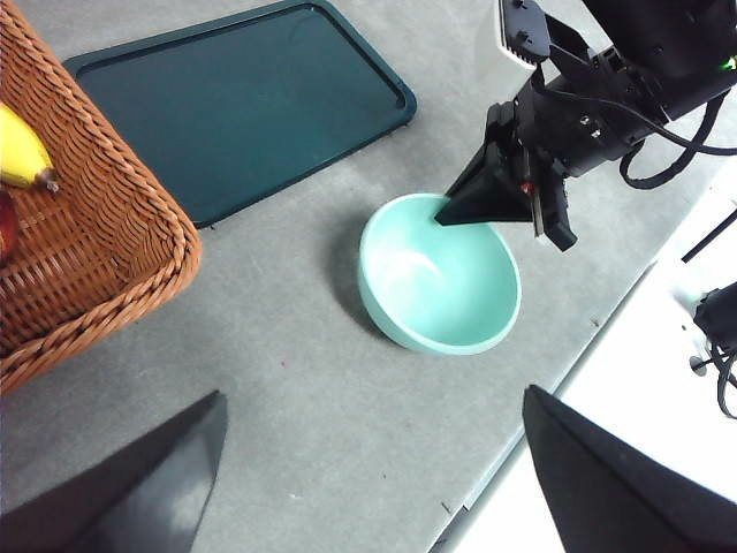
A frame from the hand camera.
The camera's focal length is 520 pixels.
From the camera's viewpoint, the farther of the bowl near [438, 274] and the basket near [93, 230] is the bowl.
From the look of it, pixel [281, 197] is 40.5 cm from the camera.
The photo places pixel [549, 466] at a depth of 10.5 cm.
